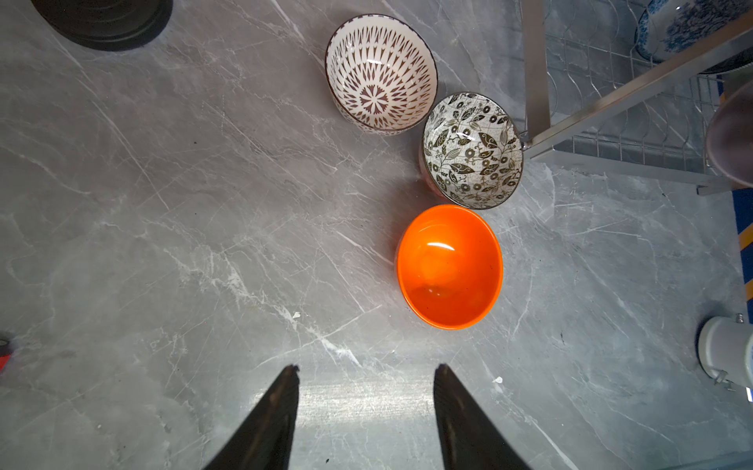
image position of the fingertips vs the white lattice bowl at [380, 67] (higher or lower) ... lower
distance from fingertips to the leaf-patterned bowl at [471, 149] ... 0.292 meters
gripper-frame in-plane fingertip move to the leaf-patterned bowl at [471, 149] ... right: 0.125 meters, then up: 0.027 meters
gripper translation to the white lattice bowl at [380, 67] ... right: 0.014 meters, then up: 0.108 meters, then forward: 0.280 meters
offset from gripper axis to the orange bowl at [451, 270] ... right: 0.091 meters, then down: 0.079 meters
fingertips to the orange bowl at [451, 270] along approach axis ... 0.178 meters
